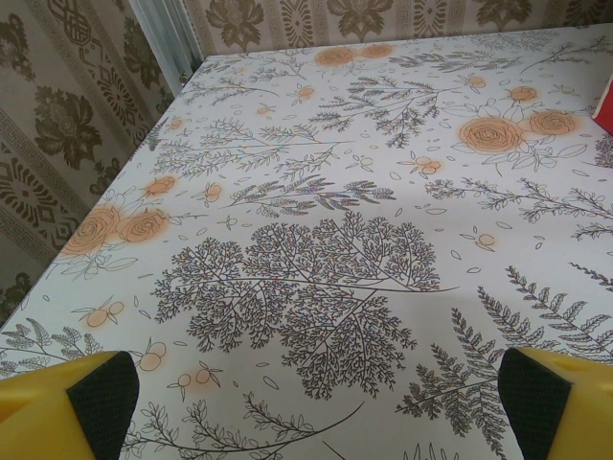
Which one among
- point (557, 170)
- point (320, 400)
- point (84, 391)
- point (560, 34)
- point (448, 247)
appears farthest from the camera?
point (560, 34)

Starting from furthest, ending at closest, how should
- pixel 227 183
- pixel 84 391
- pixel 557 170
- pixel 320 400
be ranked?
1. pixel 227 183
2. pixel 557 170
3. pixel 320 400
4. pixel 84 391

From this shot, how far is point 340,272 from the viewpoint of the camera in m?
0.20

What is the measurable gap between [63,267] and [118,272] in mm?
42

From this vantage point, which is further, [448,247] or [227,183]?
[227,183]

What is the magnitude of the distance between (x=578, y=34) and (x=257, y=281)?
343mm

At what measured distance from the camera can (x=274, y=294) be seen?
197mm

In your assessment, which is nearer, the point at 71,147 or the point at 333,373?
the point at 333,373

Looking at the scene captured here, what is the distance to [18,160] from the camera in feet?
0.94

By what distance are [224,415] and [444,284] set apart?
119mm

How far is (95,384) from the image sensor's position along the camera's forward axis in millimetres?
79

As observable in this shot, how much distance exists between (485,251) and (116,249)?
220 millimetres

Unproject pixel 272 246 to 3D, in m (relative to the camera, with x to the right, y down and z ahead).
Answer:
(-0.022, 0.009, 0.219)

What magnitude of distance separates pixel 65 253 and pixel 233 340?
143mm

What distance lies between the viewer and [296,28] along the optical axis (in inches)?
16.48

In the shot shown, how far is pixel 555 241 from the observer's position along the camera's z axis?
0.19 m

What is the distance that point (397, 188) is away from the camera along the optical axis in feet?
0.76

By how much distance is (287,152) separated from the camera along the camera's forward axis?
27.5cm

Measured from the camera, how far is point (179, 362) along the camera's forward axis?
0.18 metres

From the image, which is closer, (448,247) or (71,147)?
(448,247)

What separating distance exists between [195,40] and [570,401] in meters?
0.49

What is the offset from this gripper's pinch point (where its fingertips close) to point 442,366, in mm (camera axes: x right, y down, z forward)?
(55, 24, 66)

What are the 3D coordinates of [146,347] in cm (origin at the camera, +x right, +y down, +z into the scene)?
(-8.3, 5.9, 18.9)

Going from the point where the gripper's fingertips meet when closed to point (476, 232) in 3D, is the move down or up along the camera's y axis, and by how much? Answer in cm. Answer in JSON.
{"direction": "up", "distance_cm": 3.3}

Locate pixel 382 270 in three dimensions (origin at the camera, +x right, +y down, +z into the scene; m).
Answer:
(0.038, 0.021, 0.196)

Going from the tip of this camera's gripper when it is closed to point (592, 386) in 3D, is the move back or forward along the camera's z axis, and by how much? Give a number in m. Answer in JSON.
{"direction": "back", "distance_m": 0.024}

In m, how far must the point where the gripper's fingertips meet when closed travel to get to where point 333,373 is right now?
0.08
